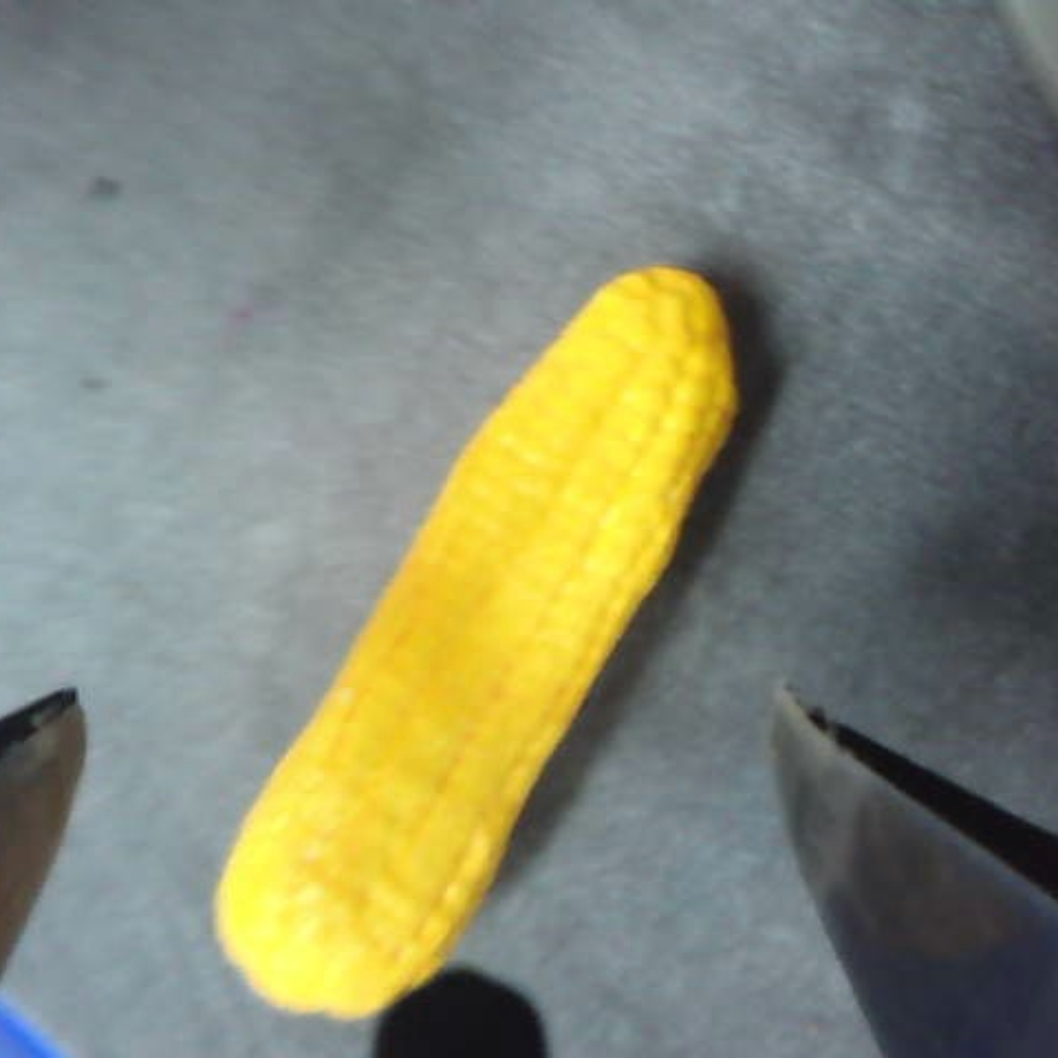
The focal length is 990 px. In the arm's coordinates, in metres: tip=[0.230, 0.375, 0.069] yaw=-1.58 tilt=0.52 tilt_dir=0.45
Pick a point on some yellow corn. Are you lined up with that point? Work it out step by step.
Yellow corn: pixel (369, 849)
Going straight down, the gripper lands at: (482, 703)
Offset right in the picture ≈ -0.018 m
Offset up in the picture ≈ -0.023 m
Picture right, in the arm's axes = (cos(yaw), sin(yaw)) = (cos(-1.58), sin(-1.58)) = (-0.009, -1.000)
Picture up, in the arm's axes = (-sin(yaw), cos(yaw)) = (1.000, -0.009)
Move = offset right · picture right + offset up · picture up = -0.018 · (-0.009, -1.000) + (-0.023) · (1.000, -0.009) = (-0.023, 0.018) m
Goal = tip + move = (0.230, 0.375) + (-0.023, 0.018) = (0.207, 0.393) m
Length of the move = √((-0.023)² + 0.018²) = 0.029 m
Lined up (within 0.02 m)? 0.029 ≥ 0.02, so no
